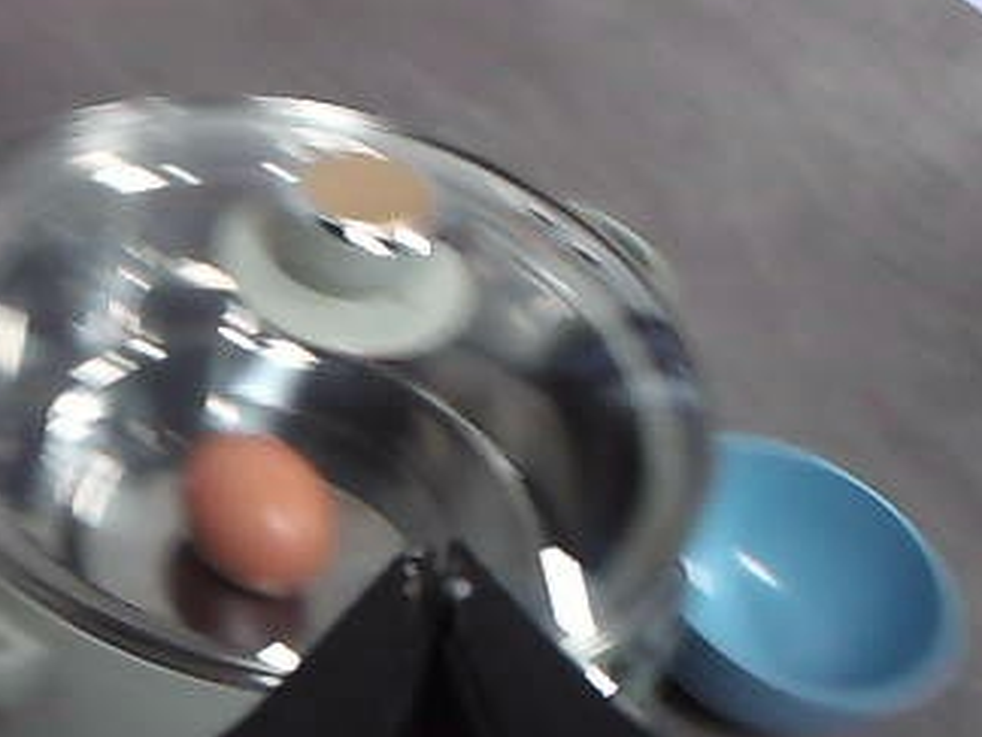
Give the distance from the end effector fingertips to the brown egg at x=265, y=514. In inches, please. Roughly is fine.
Around 12 inches to the brown egg at x=265, y=514.
